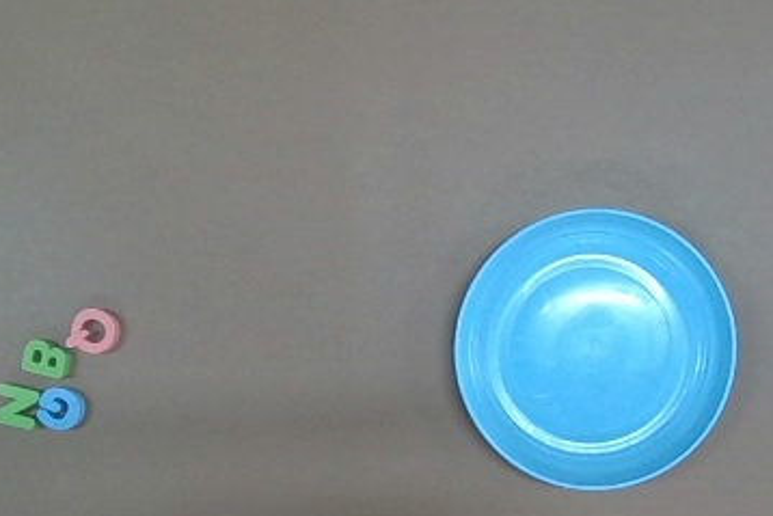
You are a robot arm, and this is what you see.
What's the minimum gripper opening that fits around the blue plate @ (597,337)? No need to be exact.
Answer:
197 mm.
